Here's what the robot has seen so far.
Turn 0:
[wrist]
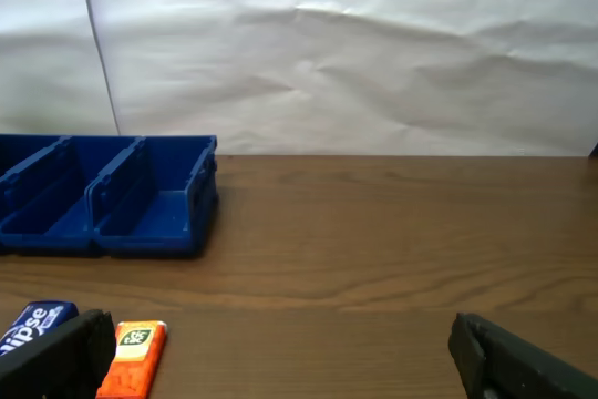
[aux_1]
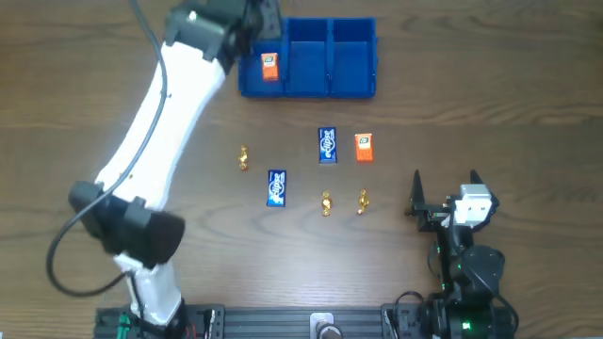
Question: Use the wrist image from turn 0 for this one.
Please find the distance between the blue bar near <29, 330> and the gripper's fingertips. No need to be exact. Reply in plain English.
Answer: It measures 249 millimeters.

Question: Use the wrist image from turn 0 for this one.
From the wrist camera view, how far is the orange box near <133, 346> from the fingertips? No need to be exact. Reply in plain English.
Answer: Close to 227 millimeters.

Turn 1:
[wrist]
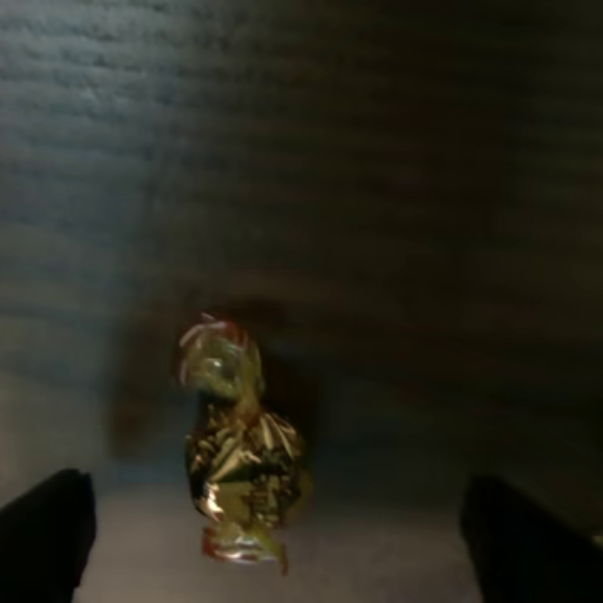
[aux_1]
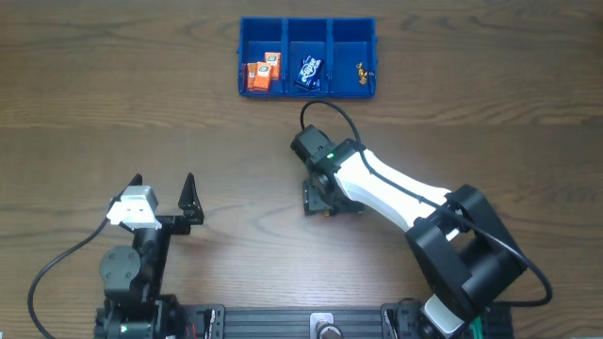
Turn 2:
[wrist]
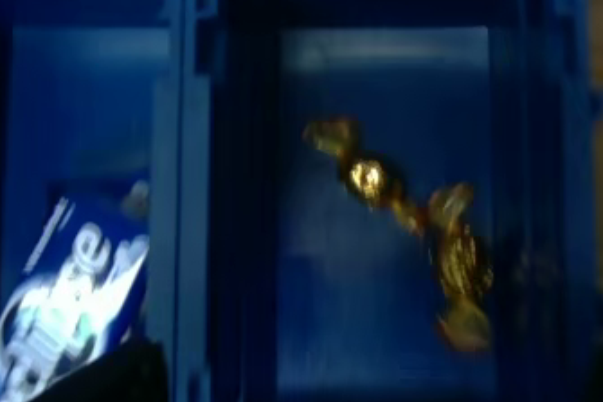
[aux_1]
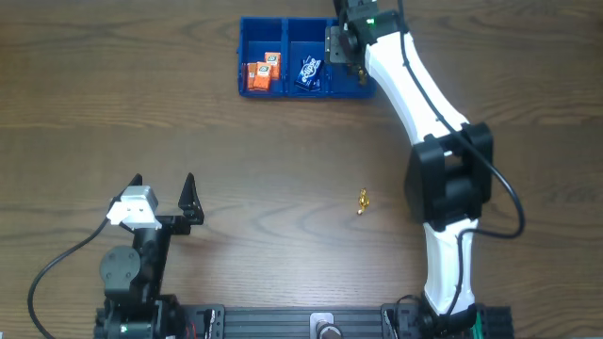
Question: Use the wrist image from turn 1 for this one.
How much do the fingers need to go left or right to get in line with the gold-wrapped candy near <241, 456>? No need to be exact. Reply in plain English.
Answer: 8 millimeters to the left to line up with the gold-wrapped candy near <241, 456>.

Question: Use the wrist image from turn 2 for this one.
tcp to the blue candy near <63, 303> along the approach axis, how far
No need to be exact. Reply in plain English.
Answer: It's 53 millimeters.

